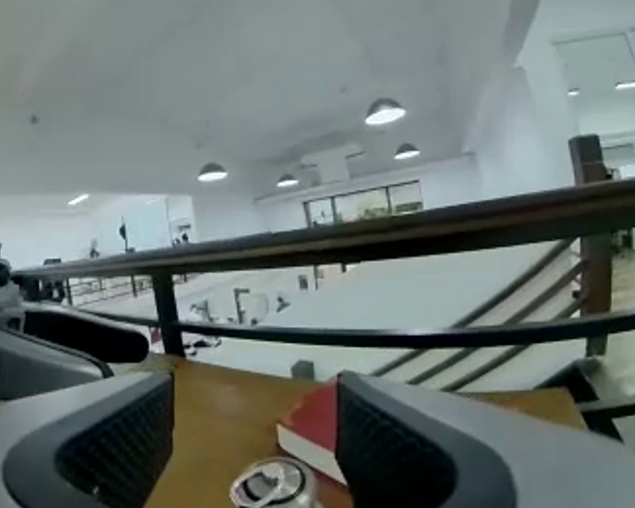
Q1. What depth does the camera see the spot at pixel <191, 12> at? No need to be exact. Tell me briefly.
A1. About 8ft from the camera.

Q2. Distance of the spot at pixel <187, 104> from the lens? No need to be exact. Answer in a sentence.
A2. It's roughly 13ft from the lens.

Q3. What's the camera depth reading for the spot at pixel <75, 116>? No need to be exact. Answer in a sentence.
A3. The camera is 10ft from the spot at pixel <75, 116>.

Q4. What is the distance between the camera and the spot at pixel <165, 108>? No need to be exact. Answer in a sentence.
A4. The spot at pixel <165, 108> sits about 13ft away.

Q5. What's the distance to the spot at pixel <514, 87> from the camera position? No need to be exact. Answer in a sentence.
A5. I'd say 8ft.

